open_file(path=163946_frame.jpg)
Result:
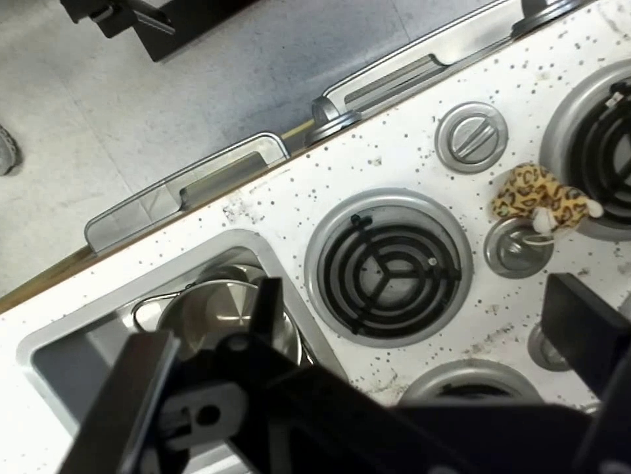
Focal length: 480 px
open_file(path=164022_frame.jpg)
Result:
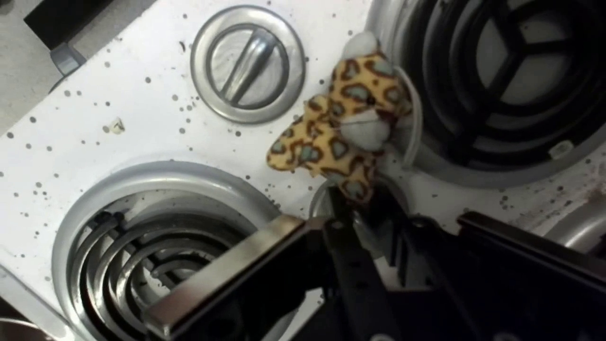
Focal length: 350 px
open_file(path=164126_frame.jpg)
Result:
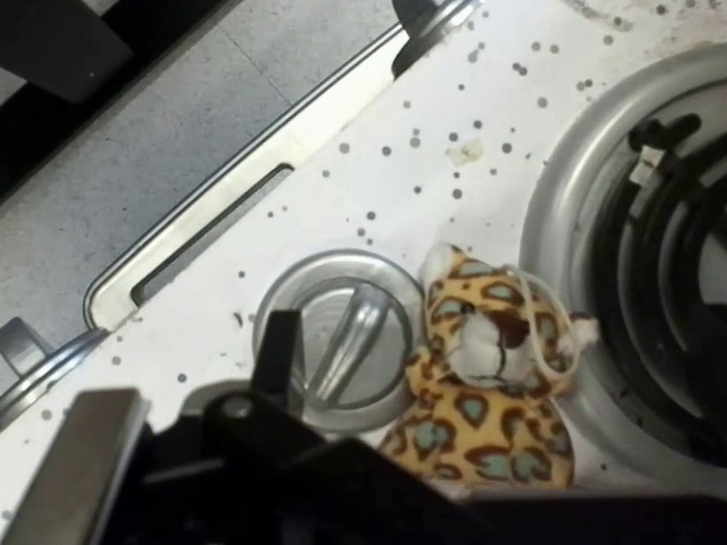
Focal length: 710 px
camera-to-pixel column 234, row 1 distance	77.7 centimetres
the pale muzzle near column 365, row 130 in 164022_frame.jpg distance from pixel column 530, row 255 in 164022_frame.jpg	6.9 centimetres
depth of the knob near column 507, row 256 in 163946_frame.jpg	37.7 centimetres
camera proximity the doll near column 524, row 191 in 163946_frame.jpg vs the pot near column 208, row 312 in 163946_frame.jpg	The doll
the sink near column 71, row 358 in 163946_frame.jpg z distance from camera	45.7 centimetres
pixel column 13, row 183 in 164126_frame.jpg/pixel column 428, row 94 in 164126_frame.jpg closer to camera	Pixel column 428, row 94 in 164126_frame.jpg
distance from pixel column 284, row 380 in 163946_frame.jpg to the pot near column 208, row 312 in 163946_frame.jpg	32.8 centimetres
